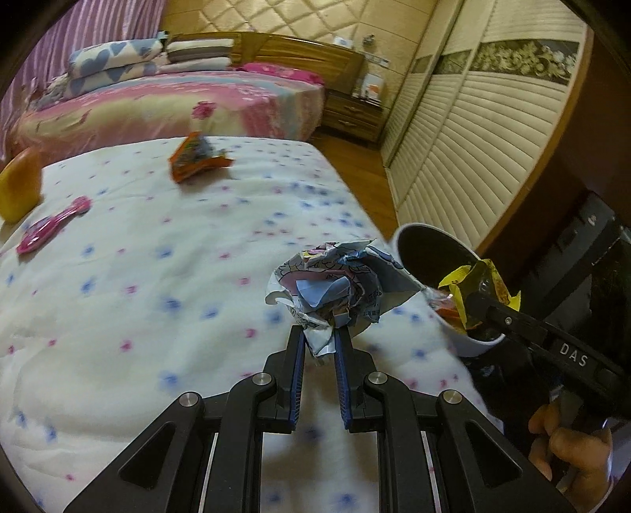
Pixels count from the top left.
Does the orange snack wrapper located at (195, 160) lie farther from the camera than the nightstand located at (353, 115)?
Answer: No.
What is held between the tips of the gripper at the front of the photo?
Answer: It is holding a crumpled piece of printed paper or wrapper.
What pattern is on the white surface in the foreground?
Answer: It has small blue and pink spots scattered over it.
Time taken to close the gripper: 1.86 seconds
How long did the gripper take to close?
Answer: The gripper took 1.86 seconds to close.
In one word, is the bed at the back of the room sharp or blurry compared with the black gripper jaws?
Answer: Blurry
